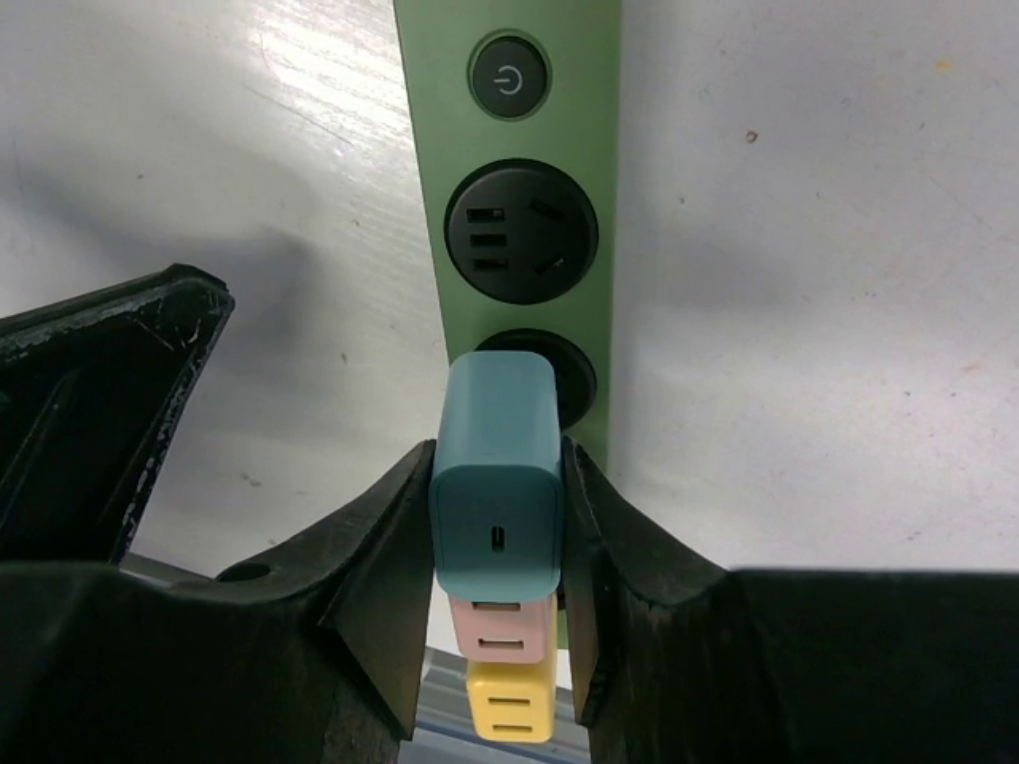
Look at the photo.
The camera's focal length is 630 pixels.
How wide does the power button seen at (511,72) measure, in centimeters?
In reality, the power button seen at (511,72) is 1.5 cm wide.
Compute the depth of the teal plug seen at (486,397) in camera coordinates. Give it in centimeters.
Along the camera's viewing axis, the teal plug seen at (486,397) is 13.9 cm out.
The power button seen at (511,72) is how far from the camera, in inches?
The camera sees the power button seen at (511,72) at a depth of 4.9 in.
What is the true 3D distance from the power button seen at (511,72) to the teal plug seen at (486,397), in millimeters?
A string stretched from the power button seen at (511,72) to the teal plug seen at (486,397) would measure 67 mm.
